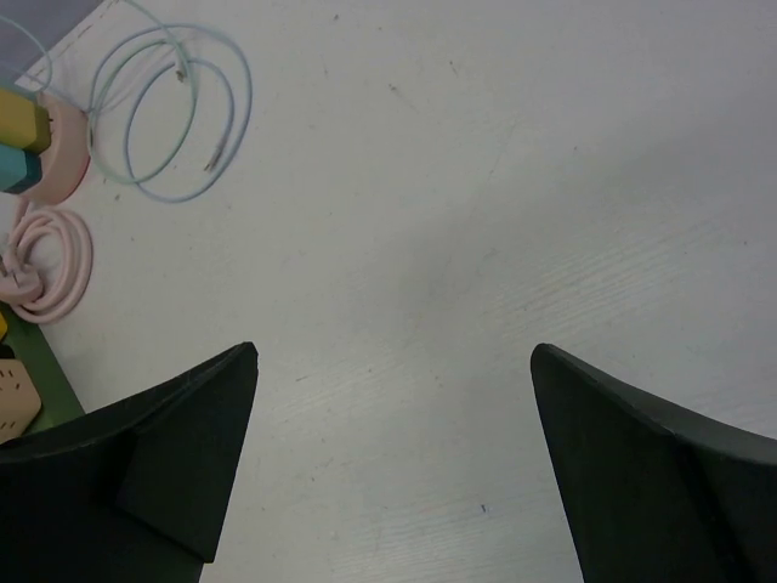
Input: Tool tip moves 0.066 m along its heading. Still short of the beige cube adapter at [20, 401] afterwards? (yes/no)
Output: yes
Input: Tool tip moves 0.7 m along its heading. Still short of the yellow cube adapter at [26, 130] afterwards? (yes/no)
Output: no
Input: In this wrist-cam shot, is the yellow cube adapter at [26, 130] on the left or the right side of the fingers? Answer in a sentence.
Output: To center on the yellow cube adapter at [26, 130], the arm must translate left.
